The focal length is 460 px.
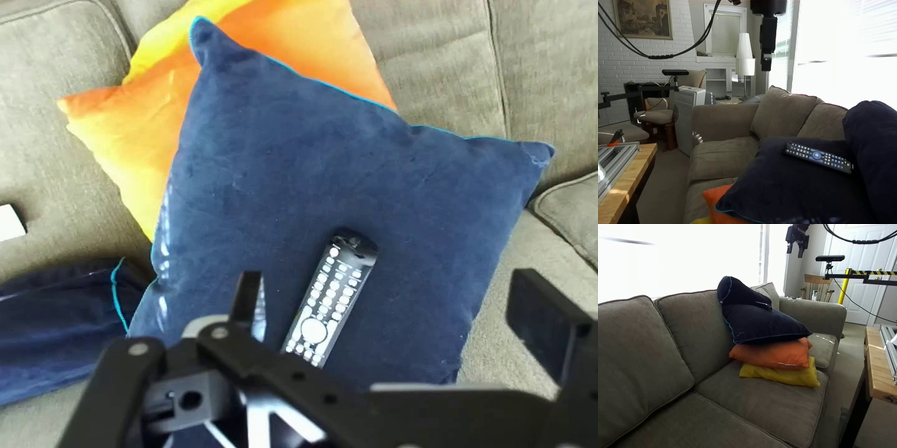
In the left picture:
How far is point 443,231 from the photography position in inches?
18.35

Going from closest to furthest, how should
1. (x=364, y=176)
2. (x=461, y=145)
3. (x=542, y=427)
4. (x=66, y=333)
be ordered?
(x=542, y=427) < (x=364, y=176) < (x=461, y=145) < (x=66, y=333)

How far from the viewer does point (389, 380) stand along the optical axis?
49.7 cm

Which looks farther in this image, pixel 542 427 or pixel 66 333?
pixel 66 333

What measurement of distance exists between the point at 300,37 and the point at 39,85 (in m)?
0.397

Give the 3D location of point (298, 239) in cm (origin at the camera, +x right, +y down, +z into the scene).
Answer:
(-0.1, 1.6, 45.1)

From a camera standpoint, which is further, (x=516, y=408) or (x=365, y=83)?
(x=365, y=83)

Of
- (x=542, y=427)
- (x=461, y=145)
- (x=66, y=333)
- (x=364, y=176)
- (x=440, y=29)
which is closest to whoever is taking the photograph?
(x=542, y=427)

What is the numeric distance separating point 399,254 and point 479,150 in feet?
0.478

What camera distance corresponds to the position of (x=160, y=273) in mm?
514

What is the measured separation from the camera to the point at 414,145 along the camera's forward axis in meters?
0.464

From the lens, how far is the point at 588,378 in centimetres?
8.9

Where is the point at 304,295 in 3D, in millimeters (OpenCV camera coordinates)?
(6, 71, 449)

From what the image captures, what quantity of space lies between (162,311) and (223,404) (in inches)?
16.12

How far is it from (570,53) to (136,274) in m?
0.837

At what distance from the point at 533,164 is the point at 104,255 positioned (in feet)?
2.133

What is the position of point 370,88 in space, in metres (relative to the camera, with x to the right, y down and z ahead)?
(0.092, -0.174, 0.586)

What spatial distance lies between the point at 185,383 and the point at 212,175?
359 millimetres

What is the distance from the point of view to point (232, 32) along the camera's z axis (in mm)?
524

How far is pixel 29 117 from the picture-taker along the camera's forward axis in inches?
26.51

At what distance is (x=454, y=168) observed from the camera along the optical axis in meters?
0.466

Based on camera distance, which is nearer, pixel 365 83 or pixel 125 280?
pixel 365 83

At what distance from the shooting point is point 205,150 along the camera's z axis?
45.4 centimetres
